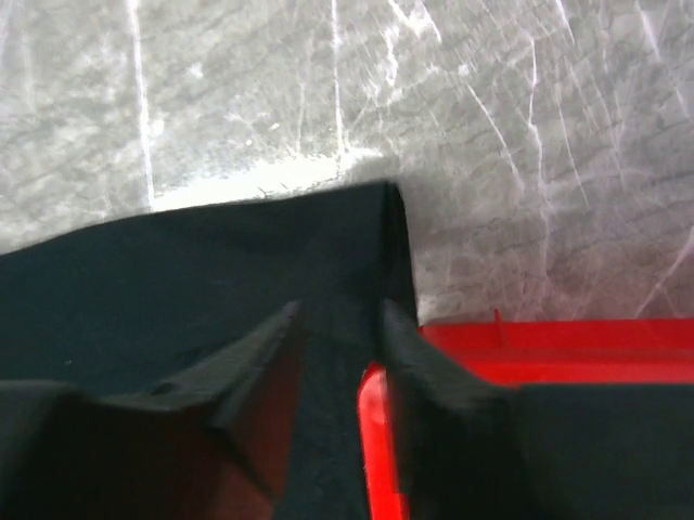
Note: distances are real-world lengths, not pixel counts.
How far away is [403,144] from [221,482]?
0.18m

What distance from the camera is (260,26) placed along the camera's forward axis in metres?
0.21

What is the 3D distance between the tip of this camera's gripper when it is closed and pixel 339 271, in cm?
8.8

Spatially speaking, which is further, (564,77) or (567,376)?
(564,77)

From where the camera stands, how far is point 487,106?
202mm

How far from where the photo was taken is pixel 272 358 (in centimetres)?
10.5

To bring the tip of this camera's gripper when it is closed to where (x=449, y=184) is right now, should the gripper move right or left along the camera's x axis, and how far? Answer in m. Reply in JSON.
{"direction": "right", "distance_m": 0.053}

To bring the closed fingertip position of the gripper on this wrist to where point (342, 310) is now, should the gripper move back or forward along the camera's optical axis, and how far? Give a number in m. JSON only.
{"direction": "forward", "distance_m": 0.093}

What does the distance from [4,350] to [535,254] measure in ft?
1.21

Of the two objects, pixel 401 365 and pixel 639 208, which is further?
pixel 639 208

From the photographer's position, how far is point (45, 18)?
0.24 metres

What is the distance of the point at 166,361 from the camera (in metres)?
0.28

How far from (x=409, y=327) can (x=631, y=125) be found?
155 mm

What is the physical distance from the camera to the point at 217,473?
0.217 ft

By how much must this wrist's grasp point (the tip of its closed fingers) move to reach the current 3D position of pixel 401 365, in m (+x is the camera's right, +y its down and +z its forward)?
(0.015, 0.005, -0.055)

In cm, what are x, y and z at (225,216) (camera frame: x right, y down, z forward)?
(-7.5, -2.4, 24.6)

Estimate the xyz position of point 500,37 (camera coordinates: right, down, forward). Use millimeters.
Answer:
(66, -101, 193)

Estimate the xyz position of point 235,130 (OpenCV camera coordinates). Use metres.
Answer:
(-0.065, -0.069, 0.232)

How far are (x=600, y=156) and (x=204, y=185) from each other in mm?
206

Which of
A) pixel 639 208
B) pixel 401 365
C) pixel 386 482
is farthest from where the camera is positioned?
pixel 639 208

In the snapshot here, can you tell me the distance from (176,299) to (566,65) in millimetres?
248

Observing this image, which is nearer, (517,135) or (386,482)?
(386,482)

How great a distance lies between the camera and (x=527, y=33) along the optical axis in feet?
0.62

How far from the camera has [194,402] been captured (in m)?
0.06

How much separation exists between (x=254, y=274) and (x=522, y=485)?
0.23 meters

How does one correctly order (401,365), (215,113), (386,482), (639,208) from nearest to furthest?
(401,365) < (386,482) < (639,208) < (215,113)

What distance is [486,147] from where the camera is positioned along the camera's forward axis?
0.678ft
